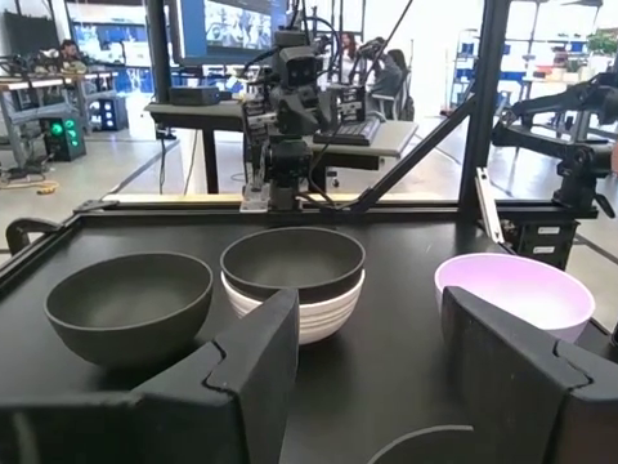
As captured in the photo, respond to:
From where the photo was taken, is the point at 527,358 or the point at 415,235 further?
the point at 415,235

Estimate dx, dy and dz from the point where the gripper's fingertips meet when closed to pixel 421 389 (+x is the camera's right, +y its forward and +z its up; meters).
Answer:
(0.091, 0.280, -0.130)

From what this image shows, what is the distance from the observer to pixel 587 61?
401.4 cm

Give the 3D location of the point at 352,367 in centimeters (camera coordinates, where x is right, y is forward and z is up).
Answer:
(4.4, 41.8, -13.7)

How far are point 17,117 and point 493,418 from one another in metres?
5.193

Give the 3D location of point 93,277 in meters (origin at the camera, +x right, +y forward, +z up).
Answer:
(-0.228, 0.452, -0.048)

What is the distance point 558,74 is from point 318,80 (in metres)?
4.597

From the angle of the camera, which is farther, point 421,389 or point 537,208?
point 537,208

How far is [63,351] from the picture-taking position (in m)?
0.447

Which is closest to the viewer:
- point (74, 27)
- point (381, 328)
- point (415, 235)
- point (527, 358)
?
point (527, 358)

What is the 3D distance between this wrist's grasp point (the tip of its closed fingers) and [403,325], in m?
0.399

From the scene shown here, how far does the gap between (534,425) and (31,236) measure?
0.806 meters

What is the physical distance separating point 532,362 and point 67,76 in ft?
18.349

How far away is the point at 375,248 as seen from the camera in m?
0.681

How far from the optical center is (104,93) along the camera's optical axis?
5402 millimetres

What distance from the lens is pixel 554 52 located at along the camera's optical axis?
4.315 meters

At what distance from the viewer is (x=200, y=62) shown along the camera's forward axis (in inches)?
49.39

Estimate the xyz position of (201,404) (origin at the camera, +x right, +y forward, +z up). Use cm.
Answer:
(-1.2, 4.8, -2.0)

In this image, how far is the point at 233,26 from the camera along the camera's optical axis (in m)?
1.372

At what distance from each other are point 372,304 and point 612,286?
243.0 centimetres

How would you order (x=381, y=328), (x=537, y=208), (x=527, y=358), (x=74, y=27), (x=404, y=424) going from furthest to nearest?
1. (x=74, y=27)
2. (x=537, y=208)
3. (x=381, y=328)
4. (x=404, y=424)
5. (x=527, y=358)

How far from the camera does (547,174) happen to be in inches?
154.77

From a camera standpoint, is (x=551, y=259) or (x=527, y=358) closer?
(x=527, y=358)

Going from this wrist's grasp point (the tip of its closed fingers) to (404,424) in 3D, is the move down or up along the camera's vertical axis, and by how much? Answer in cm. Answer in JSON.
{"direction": "down", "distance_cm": 14.6}

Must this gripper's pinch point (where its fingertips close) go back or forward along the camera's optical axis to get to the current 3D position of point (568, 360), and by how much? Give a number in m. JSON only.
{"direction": "back", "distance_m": 0.045}

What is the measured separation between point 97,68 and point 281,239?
5644mm

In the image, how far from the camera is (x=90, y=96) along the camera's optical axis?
5.259m
